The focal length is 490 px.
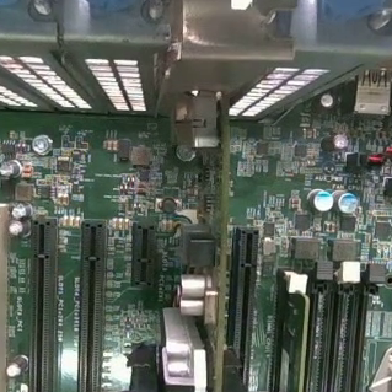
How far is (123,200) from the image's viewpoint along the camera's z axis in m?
0.20

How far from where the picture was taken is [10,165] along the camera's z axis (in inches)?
7.35

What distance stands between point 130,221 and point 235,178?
4.7 centimetres

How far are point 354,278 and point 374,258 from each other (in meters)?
0.03

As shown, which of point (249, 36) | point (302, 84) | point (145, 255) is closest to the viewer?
point (249, 36)

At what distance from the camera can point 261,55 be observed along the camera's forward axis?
9.2 centimetres

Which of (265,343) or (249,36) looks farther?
(265,343)

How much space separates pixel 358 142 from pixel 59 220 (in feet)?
0.42

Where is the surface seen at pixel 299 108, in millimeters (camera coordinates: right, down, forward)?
(42, -35, 202)

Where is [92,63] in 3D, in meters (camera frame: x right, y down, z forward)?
(-0.023, -0.029, 0.106)

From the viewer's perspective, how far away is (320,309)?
8.04 inches

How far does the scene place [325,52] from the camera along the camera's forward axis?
94 mm

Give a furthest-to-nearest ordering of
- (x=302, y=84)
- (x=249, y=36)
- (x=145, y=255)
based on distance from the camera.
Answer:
(x=145, y=255)
(x=302, y=84)
(x=249, y=36)

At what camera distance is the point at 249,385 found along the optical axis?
0.20m

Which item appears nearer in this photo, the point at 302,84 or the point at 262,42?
the point at 262,42

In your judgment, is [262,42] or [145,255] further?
[145,255]

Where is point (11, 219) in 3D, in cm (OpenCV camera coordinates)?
(-7.4, 0.9, 19.0)

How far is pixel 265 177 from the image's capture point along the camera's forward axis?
0.20 meters

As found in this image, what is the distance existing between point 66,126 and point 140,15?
11.5 cm

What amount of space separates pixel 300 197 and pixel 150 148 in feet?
0.21

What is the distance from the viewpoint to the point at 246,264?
0.642 feet

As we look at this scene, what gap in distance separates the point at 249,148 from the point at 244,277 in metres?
0.05

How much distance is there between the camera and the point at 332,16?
0.287 feet
